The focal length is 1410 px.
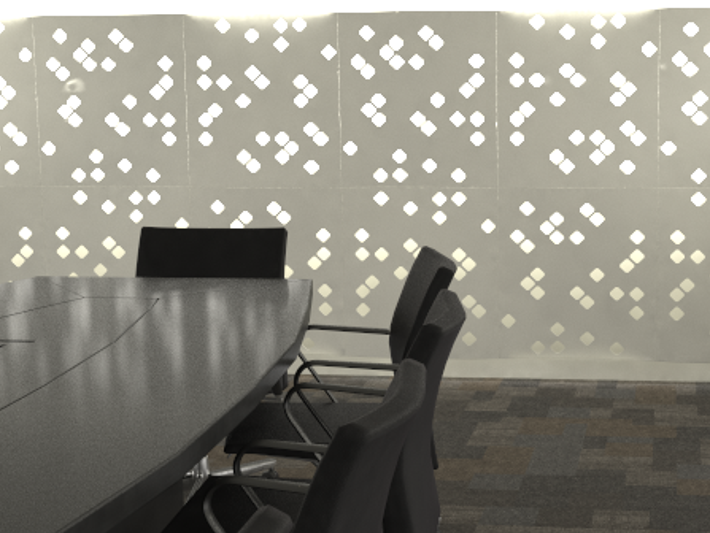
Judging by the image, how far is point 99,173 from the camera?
5729 mm

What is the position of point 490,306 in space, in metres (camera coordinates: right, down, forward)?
(0.51, 0.15, 5.31)

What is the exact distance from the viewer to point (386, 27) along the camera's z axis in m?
5.24

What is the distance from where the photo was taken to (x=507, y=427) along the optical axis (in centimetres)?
469

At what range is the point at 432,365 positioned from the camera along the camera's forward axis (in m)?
2.35

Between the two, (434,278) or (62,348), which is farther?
(434,278)

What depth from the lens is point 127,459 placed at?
6.23ft

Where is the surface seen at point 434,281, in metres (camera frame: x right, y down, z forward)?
(0.17, 0.03, 3.01)

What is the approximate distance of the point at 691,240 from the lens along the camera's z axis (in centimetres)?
511

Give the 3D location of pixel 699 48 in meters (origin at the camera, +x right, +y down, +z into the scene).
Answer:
(1.24, -0.79, 5.00)

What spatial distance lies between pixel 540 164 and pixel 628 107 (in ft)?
1.26

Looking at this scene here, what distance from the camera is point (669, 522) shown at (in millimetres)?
3618

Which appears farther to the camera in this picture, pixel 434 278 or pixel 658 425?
pixel 658 425

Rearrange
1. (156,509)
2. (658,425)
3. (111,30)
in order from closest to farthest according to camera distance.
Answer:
(156,509) → (658,425) → (111,30)

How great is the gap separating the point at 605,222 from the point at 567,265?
0.71ft

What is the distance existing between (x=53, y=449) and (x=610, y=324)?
3.54 m

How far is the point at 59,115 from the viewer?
558cm

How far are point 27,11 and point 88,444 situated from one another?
4.03m

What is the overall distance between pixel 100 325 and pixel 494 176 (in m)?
2.54

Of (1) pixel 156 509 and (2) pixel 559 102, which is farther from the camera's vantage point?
(2) pixel 559 102

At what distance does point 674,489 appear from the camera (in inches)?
154

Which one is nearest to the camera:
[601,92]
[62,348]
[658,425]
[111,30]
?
[62,348]

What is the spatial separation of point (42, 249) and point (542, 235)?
1968 millimetres
